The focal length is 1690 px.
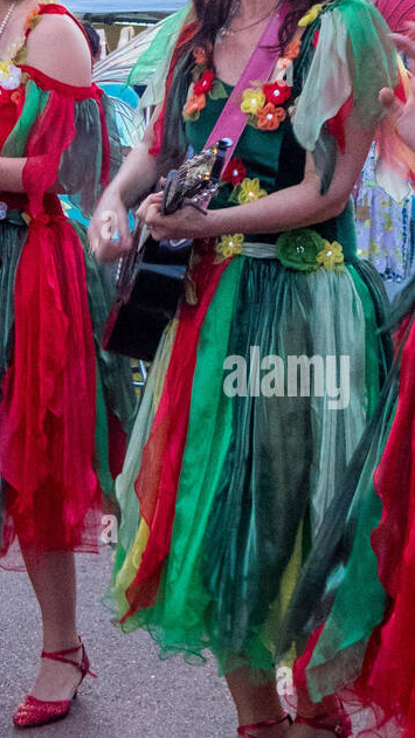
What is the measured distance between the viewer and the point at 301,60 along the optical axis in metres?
3.53

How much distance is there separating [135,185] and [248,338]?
1.44 ft

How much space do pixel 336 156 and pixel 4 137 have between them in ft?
3.49

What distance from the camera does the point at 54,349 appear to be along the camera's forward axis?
166 inches

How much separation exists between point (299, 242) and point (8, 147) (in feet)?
3.11

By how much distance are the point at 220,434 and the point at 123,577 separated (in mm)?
378

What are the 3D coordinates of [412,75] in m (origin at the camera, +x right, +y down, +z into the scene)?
(0.33, -0.47, 2.70)

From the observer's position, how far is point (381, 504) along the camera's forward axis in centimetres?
296

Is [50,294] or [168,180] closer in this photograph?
[168,180]

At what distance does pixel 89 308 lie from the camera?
4.34 meters

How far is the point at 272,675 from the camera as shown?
3720 millimetres

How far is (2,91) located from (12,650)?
5.46 feet

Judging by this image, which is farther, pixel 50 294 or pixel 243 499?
pixel 50 294

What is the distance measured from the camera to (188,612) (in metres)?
3.48

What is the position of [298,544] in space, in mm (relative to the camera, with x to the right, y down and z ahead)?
(192, 369, 3540)

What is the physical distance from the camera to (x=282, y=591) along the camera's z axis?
351 cm

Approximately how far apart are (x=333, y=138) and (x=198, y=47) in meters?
0.42

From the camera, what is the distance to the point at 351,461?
10.3 ft

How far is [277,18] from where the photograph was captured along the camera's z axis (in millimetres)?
3615

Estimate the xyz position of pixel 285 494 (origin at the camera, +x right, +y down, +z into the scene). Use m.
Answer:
(0.16, 0.26, 3.52)

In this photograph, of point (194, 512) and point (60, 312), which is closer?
point (194, 512)
